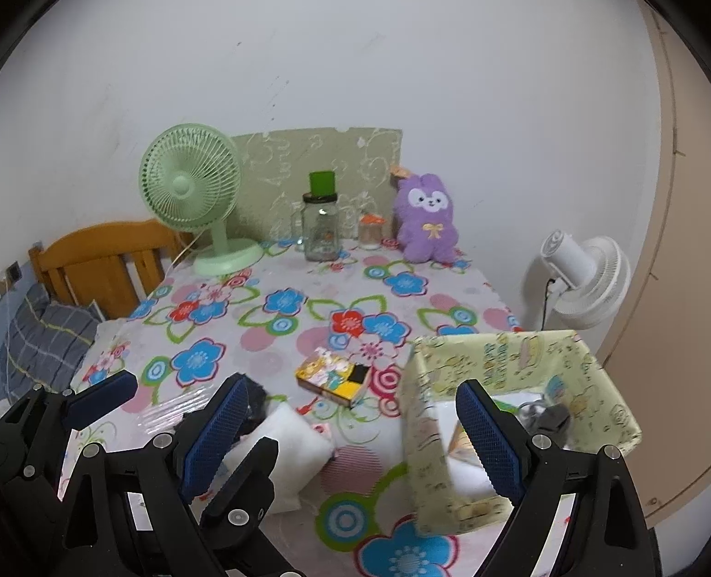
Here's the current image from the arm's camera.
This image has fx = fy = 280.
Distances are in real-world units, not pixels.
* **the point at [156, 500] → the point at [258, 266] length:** 57.3cm
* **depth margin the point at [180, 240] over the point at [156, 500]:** 60.4cm
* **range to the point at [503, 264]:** 77.2cm
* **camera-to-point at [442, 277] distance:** 54.0cm
